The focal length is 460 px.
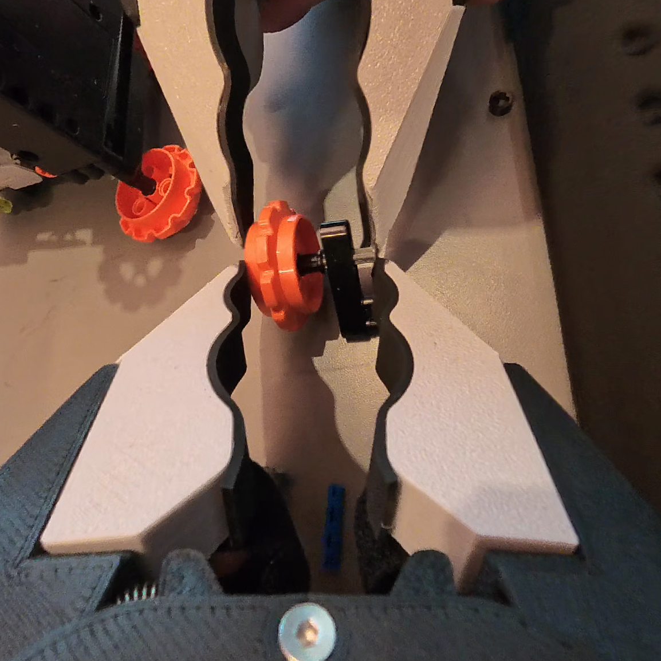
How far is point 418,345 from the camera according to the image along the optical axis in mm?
99

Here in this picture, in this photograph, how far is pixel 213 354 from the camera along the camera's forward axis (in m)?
0.095

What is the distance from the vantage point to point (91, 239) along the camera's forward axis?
0.637ft

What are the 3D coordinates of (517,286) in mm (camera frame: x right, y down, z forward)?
(57, -14, 145)

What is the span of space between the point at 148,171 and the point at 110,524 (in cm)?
14.9

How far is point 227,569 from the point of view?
14.4cm

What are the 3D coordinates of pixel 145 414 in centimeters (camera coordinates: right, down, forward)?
(-3.3, 1.5, 8.0)

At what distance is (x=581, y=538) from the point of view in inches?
2.55

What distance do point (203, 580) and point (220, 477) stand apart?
1.5 centimetres

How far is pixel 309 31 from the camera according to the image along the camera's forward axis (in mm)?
184

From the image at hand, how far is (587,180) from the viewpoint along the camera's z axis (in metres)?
0.128

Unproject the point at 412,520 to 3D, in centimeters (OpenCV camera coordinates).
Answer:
(1.2, 2.8, 7.0)

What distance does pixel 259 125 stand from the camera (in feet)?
0.597

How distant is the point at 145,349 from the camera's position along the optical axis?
0.095 metres
